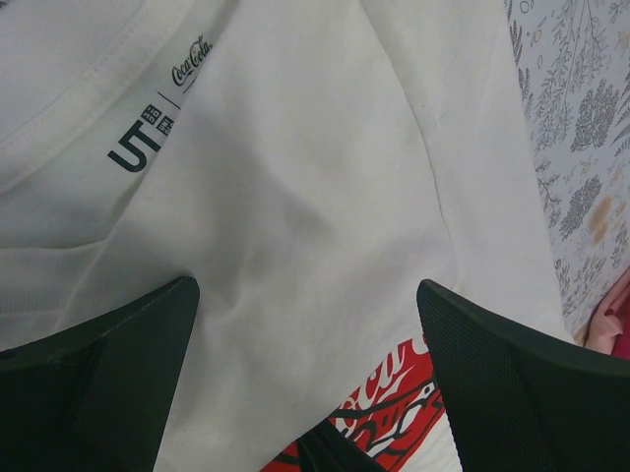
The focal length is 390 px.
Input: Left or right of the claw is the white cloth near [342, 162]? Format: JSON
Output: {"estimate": "right"}
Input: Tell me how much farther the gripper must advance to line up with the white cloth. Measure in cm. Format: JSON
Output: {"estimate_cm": 5.0}
